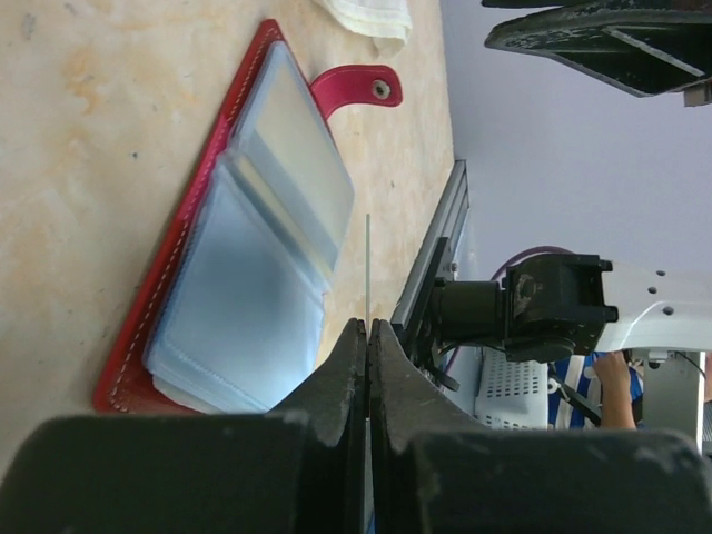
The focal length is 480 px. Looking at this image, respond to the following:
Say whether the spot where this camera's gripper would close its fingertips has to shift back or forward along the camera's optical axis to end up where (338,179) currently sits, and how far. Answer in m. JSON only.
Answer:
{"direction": "forward", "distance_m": 0.093}

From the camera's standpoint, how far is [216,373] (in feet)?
0.496

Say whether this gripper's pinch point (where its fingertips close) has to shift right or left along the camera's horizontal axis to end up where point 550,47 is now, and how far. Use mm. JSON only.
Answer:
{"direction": "right", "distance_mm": 63}

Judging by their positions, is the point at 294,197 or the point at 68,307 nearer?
the point at 68,307

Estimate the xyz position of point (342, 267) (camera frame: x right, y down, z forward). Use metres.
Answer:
(-0.008, 0.000, 0.270)

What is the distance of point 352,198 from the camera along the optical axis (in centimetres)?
26.4

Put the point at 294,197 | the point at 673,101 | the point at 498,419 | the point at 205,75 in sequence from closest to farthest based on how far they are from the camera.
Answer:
the point at 205,75 < the point at 294,197 < the point at 673,101 < the point at 498,419

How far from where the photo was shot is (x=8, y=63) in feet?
0.331

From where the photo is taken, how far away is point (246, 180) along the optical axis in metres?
0.167

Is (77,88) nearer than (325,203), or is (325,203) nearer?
(77,88)

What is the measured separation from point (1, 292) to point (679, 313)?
0.421 metres

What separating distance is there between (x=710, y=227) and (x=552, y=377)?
90.7 centimetres

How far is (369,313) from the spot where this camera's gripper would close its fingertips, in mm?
166

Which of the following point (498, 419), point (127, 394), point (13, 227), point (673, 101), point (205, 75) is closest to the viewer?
point (13, 227)

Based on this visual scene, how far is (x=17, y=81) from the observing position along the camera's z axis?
10.3 cm

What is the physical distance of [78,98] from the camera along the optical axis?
0.116 m

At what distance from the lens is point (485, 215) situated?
739mm

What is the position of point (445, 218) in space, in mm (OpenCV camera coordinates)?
(106, -57, 566)

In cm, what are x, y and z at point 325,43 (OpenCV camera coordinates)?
(-1.6, -11.6, 24.9)

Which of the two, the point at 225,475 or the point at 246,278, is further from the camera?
the point at 246,278

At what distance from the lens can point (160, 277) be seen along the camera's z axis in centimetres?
13.7

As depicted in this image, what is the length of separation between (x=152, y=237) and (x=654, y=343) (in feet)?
1.284

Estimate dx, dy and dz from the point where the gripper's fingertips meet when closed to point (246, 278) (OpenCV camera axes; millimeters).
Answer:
(-42, -15, 19)

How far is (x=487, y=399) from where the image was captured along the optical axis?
76.5 centimetres

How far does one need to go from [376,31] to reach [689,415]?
1.060 meters

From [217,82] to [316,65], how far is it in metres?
0.086

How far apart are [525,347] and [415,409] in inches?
13.72
